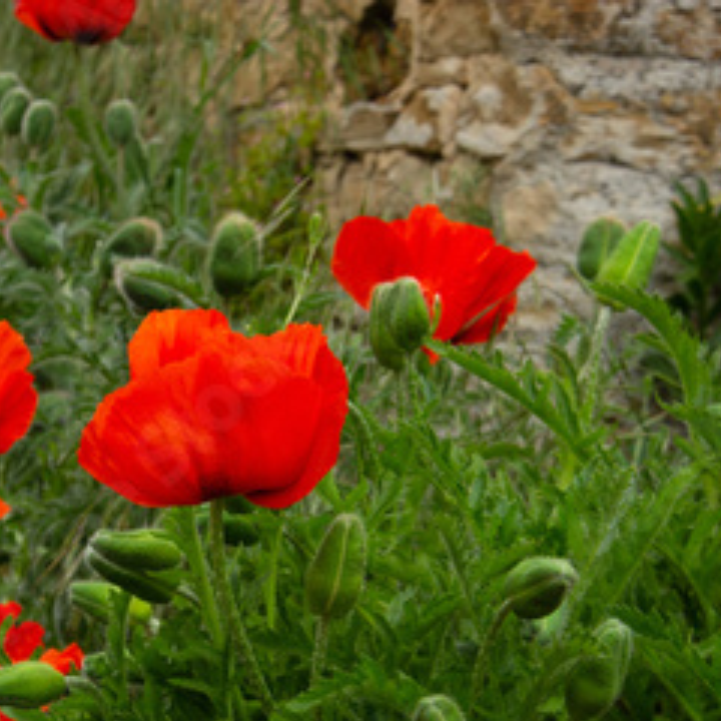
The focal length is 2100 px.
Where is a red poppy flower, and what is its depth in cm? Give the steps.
Pixel: (217, 416)
Edges: (82, 437), (346, 395)
Size in the image = √((346 − 82)² + (437 − 395)²) = 267 px
Physical size ≈ 9.9 cm
Distance from the camera = focal length × physical size / size in the image = 2100 × 9.9 / 267 = 77.9 cm
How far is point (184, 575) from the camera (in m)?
0.857
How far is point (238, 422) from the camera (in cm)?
77.0
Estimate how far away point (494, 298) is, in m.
1.083
